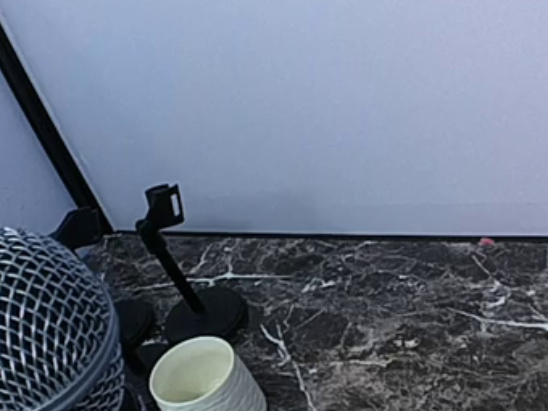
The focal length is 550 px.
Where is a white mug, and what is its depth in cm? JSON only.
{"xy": [205, 360], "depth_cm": 55.0}
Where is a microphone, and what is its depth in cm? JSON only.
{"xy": [8, 323], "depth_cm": 11.2}
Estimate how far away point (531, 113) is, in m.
0.532
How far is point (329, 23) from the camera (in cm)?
60.4
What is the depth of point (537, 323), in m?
0.488
